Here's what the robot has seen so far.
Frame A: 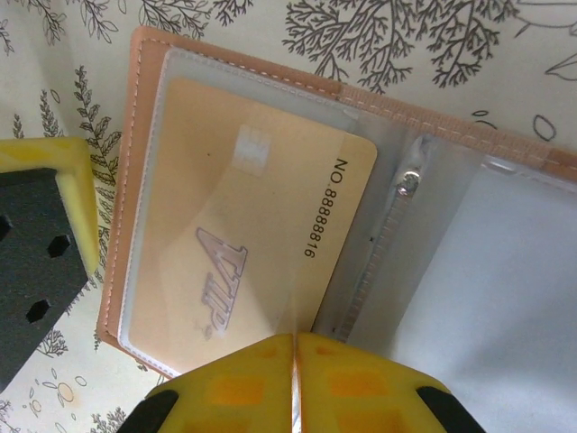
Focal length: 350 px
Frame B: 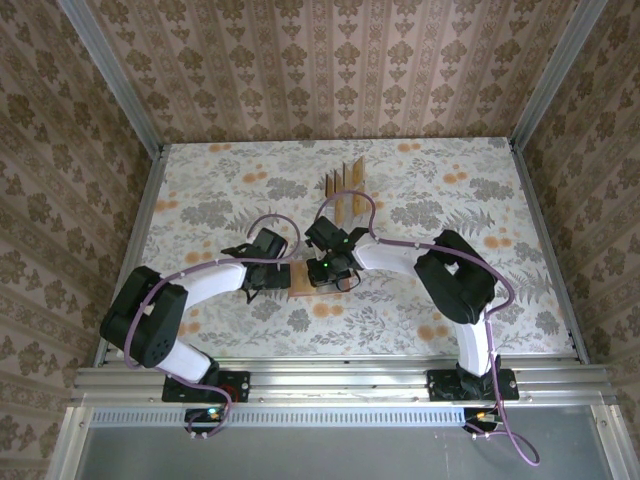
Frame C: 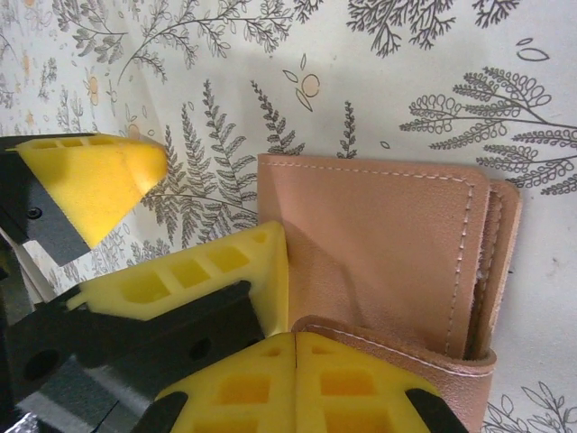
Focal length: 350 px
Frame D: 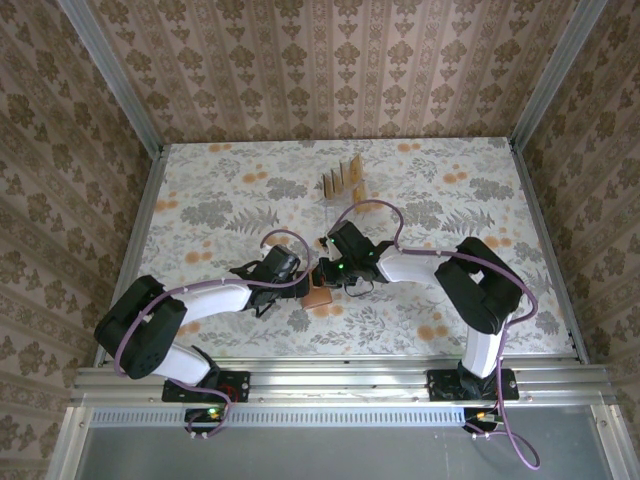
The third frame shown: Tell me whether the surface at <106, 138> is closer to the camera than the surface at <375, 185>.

no

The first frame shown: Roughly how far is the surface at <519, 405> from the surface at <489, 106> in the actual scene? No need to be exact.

The distance from the surface at <519, 405> to the surface at <489, 106> is 7 cm.

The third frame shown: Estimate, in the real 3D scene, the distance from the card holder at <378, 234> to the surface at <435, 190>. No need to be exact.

A straight line from the card holder at <378, 234> to the surface at <435, 190> would be 2 cm long.

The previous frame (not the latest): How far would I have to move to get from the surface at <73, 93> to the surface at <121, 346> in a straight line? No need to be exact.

A straight line from the surface at <73, 93> to the surface at <121, 346> would be 24 cm long.

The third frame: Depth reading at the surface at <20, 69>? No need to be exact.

The surface at <20, 69> has a depth from the camera of 32 cm.

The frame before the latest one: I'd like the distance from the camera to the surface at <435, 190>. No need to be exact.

The range from the camera to the surface at <435, 190> is 9 cm.

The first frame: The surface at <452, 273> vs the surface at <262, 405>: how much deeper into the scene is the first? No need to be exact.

Relative to the surface at <262, 405>, the surface at <452, 273> is further back by 2 cm.

